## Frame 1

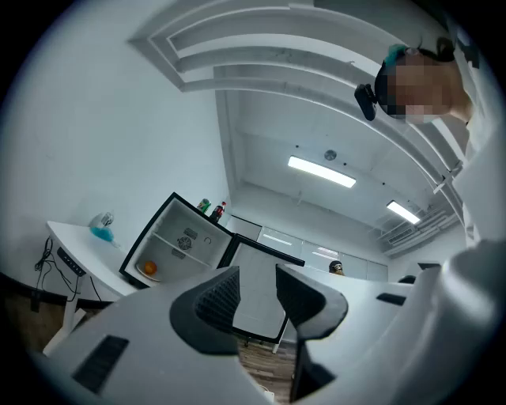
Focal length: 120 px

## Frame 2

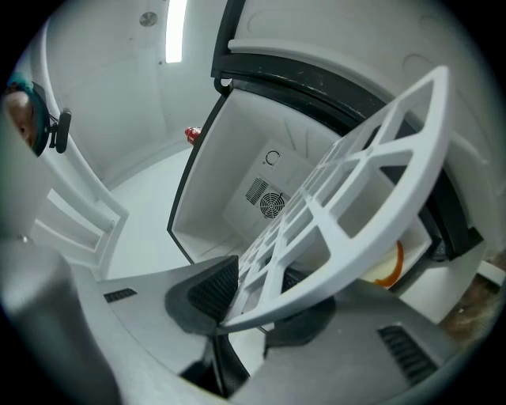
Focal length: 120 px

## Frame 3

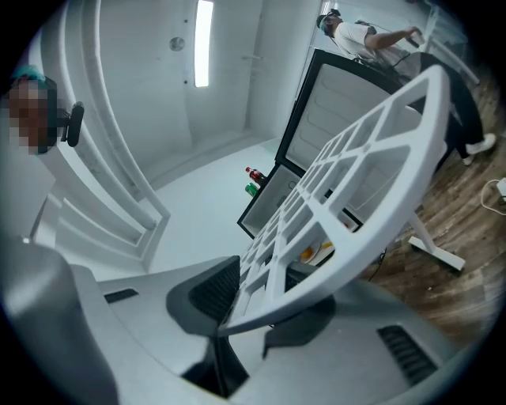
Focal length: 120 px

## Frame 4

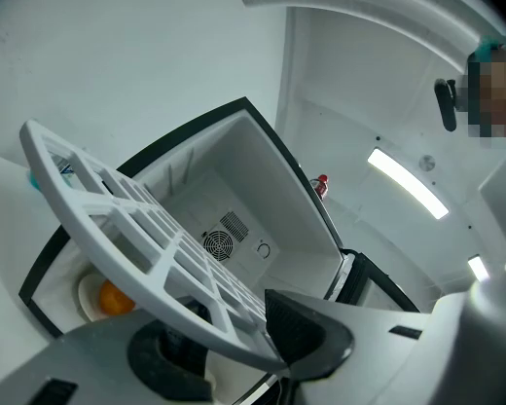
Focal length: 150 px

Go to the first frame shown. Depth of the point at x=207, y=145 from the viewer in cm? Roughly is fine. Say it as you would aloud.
one hundred forty-seven centimetres

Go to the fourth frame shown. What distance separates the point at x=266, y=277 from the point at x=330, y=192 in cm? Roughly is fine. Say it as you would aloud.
two hundred sixty-five centimetres

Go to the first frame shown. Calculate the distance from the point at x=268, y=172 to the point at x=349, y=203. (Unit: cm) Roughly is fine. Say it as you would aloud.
two hundred twenty-two centimetres

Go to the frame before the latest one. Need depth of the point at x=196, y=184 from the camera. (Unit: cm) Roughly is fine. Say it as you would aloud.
one hundred fifty-five centimetres

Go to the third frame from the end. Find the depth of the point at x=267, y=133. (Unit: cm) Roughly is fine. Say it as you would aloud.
thirty centimetres

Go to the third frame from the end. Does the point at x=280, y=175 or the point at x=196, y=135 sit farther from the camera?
the point at x=280, y=175

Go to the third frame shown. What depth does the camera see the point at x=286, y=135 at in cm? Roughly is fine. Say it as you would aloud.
thirty-nine centimetres

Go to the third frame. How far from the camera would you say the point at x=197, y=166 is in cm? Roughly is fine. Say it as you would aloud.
one hundred eighty centimetres

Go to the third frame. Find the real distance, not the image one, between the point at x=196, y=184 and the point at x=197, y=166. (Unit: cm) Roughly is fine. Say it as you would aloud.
forty-five centimetres

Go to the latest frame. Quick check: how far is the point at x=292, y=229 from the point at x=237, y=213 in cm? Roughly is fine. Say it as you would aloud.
fifteen centimetres

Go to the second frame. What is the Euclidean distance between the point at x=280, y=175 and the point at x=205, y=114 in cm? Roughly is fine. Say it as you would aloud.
two hundred forty-eight centimetres

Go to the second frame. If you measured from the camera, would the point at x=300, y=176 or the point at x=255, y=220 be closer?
the point at x=300, y=176

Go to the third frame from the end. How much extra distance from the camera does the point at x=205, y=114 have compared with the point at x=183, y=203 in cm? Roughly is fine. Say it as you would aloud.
one hundred sixty-nine centimetres

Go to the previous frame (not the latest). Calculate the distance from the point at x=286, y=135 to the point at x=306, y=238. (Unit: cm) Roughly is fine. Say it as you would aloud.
forty-two centimetres

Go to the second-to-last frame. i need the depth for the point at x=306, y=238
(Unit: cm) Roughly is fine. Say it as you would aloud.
seven centimetres

